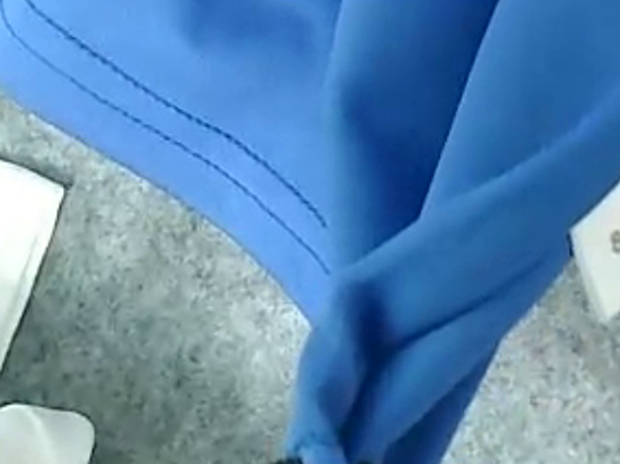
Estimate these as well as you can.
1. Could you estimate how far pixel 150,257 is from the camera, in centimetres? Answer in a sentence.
The estimated depth of pixel 150,257 from the camera is 22.4 cm.
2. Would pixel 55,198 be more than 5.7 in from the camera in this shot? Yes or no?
Yes.
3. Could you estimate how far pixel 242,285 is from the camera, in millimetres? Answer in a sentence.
From the lens, pixel 242,285 is about 220 mm away.
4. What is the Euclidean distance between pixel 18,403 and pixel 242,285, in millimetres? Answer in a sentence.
The straight-line distance between pixel 18,403 and pixel 242,285 is 56 mm.
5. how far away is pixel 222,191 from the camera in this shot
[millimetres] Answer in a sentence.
Pixel 222,191 appears at a camera distance of 195 mm.
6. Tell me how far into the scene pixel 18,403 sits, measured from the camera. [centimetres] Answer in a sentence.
From where the picture was taken, pixel 18,403 is about 22.2 cm away.
